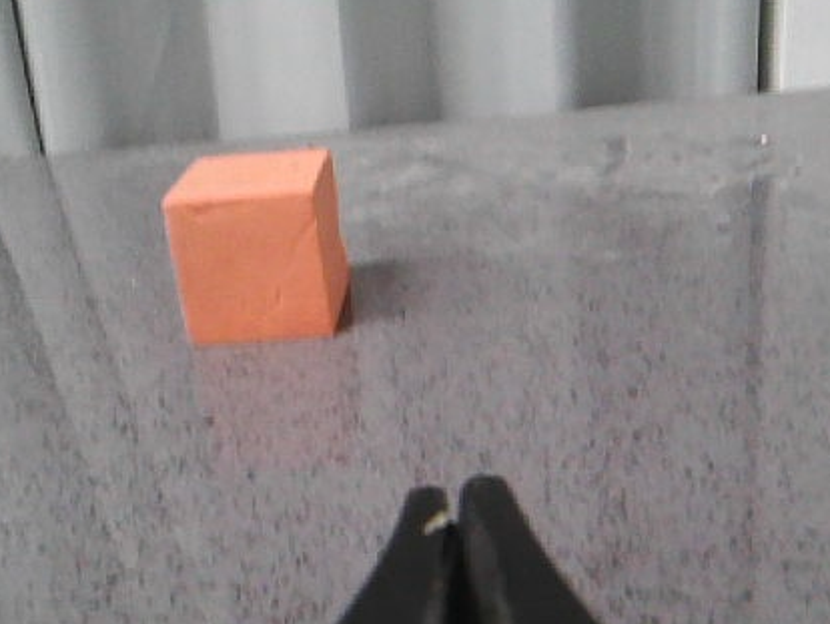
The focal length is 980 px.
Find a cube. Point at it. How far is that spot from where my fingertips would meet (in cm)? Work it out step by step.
Where the fingertips would meet: pixel (472, 557), depth: about 11.7 cm
Cube: pixel (251, 219), depth: about 37.0 cm
Forward = object depth - fingertip depth = 37.0 - 11.7 = 25.3 cm
Right of the fingertips: about -8.2 cm
Down from the fingertips: about -5.8 cm
Straight-line distance = sqrt(forward^2 + right^2 + down^2) = sqrt(25.3^2 + (-8.2)^2 + (-5.8)^2) = 27.2 cm
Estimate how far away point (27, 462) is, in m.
0.336
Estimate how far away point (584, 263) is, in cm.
45.1
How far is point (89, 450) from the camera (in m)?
0.339
